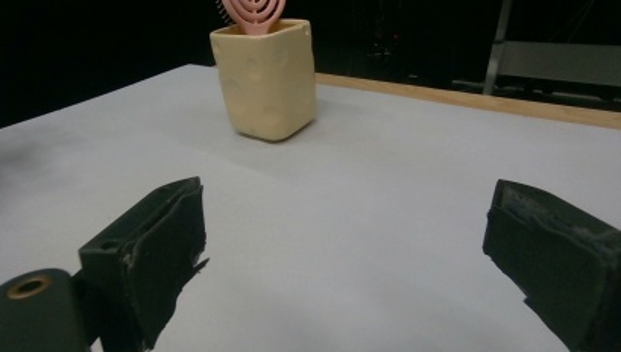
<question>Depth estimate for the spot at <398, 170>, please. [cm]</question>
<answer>In this image, the depth of the spot at <398, 170> is roughly 29.6 centimetres.</answer>
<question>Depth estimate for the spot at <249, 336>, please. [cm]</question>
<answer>In this image, the depth of the spot at <249, 336> is roughly 18.0 centimetres.</answer>
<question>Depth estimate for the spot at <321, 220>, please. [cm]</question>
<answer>In this image, the depth of the spot at <321, 220> is roughly 25.1 centimetres.</answer>
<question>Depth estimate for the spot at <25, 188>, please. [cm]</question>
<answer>In this image, the depth of the spot at <25, 188> is roughly 32.7 centimetres.</answer>
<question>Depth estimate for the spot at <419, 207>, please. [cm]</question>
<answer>In this image, the depth of the spot at <419, 207> is roughly 25.3 centimetres.</answer>
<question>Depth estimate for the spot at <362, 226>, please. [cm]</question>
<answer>In this image, the depth of the spot at <362, 226> is roughly 24.1 centimetres.</answer>
